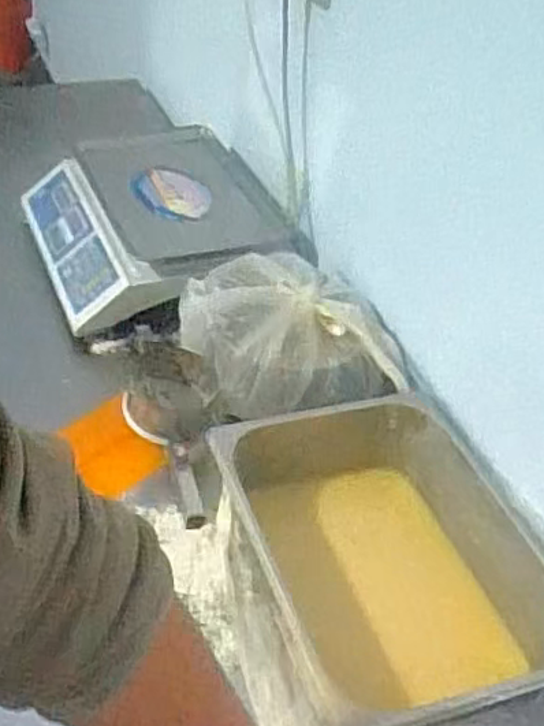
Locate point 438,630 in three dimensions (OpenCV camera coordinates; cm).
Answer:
(17.2, 28.1, 89.8)

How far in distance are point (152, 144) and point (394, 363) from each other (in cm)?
58.5

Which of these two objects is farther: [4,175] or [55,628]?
[4,175]

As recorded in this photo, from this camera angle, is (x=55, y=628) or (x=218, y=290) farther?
(x=218, y=290)

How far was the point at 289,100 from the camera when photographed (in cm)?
121.7

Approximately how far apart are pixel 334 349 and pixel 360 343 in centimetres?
4.2

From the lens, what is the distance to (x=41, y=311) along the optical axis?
1101 millimetres

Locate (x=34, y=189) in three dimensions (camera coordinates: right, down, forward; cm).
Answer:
(-38.6, -28.3, 126.7)

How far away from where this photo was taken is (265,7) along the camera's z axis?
112.6 centimetres

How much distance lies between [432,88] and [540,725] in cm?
72.7

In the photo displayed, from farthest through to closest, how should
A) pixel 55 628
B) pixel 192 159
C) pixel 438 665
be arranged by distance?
pixel 192 159 → pixel 438 665 → pixel 55 628

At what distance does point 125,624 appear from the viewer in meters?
0.394

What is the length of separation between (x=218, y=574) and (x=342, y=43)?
712 millimetres

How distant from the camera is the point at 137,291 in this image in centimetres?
108.9

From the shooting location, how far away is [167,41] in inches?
54.71

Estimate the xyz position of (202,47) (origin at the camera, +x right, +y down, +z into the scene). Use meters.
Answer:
(-0.112, -0.513, 1.279)

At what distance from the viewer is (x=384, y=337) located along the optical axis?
1.013 m

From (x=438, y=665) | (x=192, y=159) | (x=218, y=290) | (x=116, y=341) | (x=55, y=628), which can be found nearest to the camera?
(x=55, y=628)

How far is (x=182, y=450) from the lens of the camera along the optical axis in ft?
3.100

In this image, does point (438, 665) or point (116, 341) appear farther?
point (116, 341)

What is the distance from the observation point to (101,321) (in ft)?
3.581

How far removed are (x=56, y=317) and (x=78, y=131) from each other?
1.353ft

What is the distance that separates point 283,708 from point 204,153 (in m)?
0.868
